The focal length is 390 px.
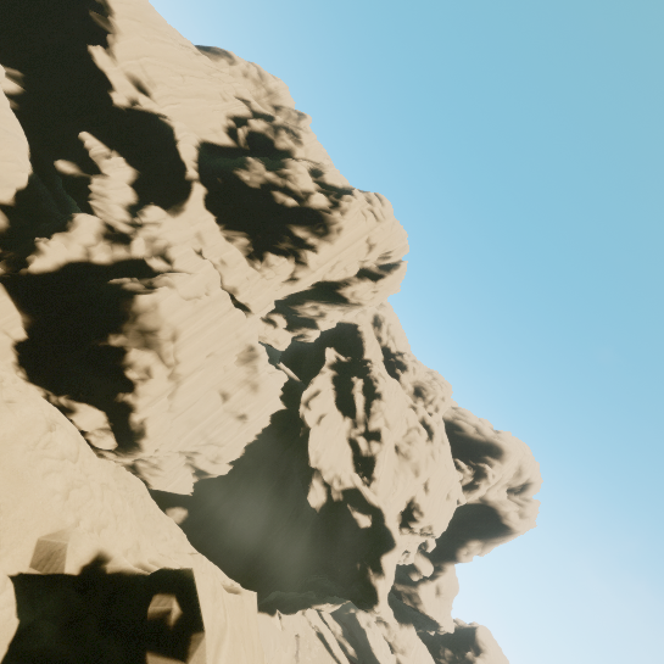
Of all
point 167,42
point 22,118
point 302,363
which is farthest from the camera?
point 302,363

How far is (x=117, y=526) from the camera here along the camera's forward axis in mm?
7113

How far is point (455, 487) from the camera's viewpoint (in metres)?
50.4

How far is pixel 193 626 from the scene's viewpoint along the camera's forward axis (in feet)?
15.2

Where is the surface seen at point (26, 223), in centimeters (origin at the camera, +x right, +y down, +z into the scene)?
(-2086, -733, 2806)

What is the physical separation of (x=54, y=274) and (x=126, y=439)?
12.4 meters

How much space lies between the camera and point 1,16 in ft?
114

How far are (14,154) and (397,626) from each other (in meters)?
86.3

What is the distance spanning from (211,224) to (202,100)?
15.7 meters

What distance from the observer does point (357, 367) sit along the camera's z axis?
5600 cm

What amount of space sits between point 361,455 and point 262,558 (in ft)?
46.9

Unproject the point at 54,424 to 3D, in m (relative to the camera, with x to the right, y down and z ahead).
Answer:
(-4.73, 1.60, 6.79)

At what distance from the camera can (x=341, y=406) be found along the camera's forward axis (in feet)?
155

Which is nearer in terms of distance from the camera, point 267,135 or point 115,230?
point 115,230

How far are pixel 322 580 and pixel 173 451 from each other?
20.3 m

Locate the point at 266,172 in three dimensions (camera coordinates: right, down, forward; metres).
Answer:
(-5.86, -14.30, 36.30)

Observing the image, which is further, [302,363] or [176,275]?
[302,363]

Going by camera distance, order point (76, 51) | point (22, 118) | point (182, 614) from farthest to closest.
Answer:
point (76, 51), point (22, 118), point (182, 614)

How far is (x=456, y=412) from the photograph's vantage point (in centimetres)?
7122

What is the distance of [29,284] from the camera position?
86.6 ft

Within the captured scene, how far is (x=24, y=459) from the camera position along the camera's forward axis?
5.65m

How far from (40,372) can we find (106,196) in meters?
13.5

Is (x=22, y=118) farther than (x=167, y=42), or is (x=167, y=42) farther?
(x=167, y=42)
